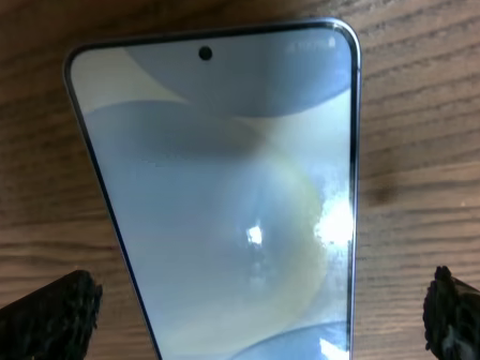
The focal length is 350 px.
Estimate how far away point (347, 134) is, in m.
0.094
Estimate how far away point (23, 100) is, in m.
0.099
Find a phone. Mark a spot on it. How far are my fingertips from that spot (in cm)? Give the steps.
Where the fingertips would meet: at (263, 291), depth ≈ 9.5 cm
Phone: at (216, 109), depth ≈ 9.2 cm
Forward = object depth - fingertip depth = 9.2 - 9.5 = -0.3 cm
Right of the fingertips ≈ -1.2 cm
Down from the fingertips ≈ -4.9 cm
Total distance = √(forward² + right² + down²) = √((-0.3)² + (-1.2)² + (-4.9)²) = 5.1 cm
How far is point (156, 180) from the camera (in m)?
0.101
